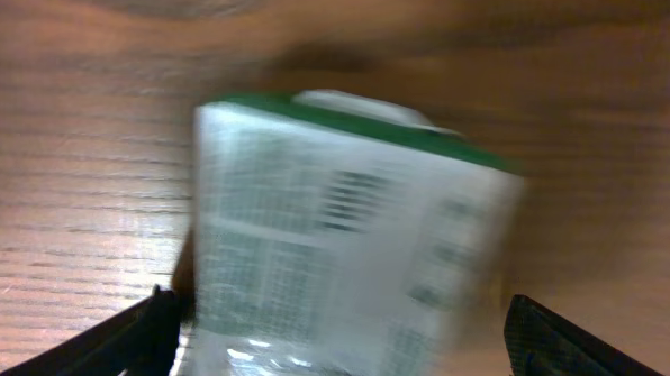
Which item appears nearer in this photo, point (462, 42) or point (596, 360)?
point (596, 360)

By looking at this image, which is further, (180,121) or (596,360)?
(180,121)

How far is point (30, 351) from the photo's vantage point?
101 mm

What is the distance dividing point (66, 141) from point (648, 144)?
0.144 m

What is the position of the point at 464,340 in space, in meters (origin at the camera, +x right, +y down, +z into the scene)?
(0.037, 0.043, 0.102)

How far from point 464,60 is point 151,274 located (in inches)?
3.77

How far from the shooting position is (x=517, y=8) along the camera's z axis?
83mm

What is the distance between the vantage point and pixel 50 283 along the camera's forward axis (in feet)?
0.317

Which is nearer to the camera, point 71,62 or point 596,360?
point 596,360

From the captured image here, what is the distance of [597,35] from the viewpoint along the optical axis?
84 mm

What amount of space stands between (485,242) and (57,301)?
0.378 feet

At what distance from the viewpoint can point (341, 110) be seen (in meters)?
0.085

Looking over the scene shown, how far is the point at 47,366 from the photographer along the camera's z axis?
64 millimetres

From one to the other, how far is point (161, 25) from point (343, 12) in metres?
0.041

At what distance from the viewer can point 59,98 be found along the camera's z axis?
8.6 centimetres

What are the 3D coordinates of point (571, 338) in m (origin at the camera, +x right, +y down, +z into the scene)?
(0.047, 0.030, 0.070)

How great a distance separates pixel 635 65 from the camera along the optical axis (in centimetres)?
8.6

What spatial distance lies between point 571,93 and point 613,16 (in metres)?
0.019

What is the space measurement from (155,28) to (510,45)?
0.082 metres

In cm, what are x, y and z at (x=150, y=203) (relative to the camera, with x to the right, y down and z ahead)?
(-4.6, 0.4, 9.2)

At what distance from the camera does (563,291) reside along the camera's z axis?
99mm
